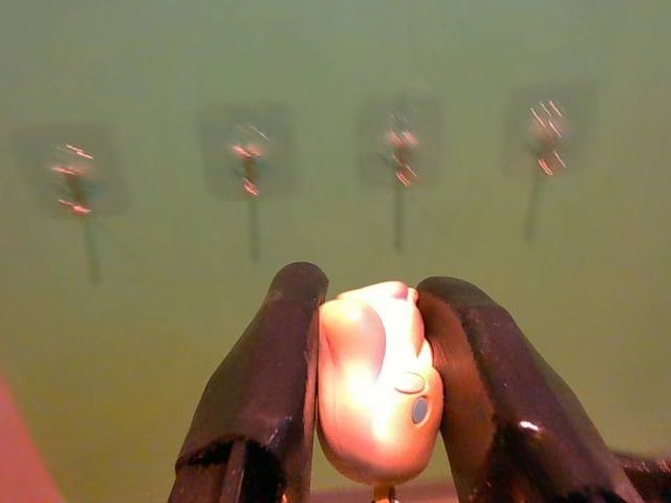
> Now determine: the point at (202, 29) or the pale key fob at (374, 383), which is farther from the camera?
The point at (202, 29).
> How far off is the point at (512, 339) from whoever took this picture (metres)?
0.067 m.
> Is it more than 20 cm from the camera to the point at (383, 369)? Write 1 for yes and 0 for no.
0
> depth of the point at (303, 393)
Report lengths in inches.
2.4 in.
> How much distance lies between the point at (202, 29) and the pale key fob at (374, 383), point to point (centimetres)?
19.4 cm.
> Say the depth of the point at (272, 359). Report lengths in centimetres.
6.3 cm.
